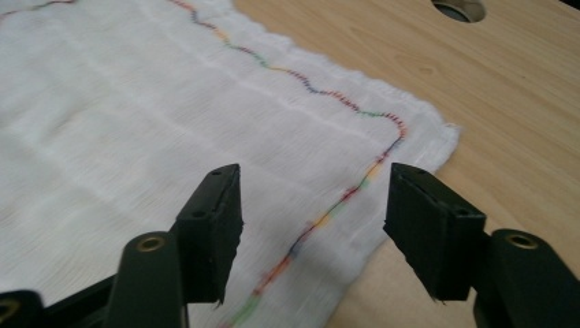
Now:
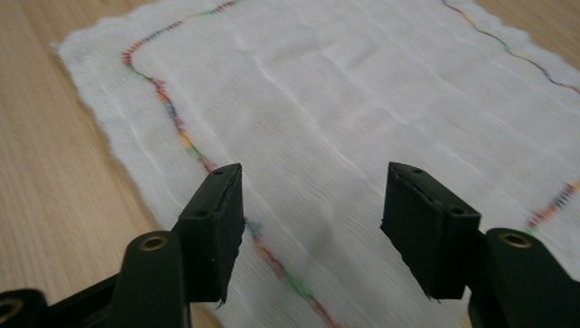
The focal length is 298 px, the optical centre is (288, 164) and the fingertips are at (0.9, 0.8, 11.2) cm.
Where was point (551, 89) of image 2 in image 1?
[310, 101]
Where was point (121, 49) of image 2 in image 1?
out of view
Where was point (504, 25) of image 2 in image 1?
[266, 32]
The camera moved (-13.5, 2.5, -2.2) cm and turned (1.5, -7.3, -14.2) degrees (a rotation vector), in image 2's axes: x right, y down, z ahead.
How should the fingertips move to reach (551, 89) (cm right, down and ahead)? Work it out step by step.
Same point in image 1: (310, 101)
Lens distortion: small
Without the rotation = (310, 101) rotated by (-1.5, 7.3, 14.2) degrees = (362, 120)
Disparity in x = 362 - 551 = -189 px
Pixels from centre = 362 - 288 = 74 px
Depth = (focal length * move right - pixels from centre * move ahead) / disparity = (298 * (-13.5) - 74 * (-2.2)) / (-189) = (-4023 - (-162.8)) / (-189) = -3860.2 / (-189) = 20.4 cm
Right of the camera ≈ 18.2 cm
Down from the camera ≈ -5.2 cm
Offset = (right, down, depth) - fingertips = (18.2, -5.2, 20.4) - (0.9, 0.8, 11.2) = (17.3, -6.0, 9.2) cm
Between the fingers? no
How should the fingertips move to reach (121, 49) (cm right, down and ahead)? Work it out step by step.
Same point in image 1: out of view, so can't triangulate
Estimated depth ≈ 16.7 cm
Right of the camera ≈ -9.5 cm
Down from the camera ≈ -6.5 cm
Offset = (right, down, depth) - fingertips = (-9.5, -6.5, 16.7) - (0.9, 0.8, 11.2) = (-10.4, -7.3, 5.5) cm
Between the fingers? no
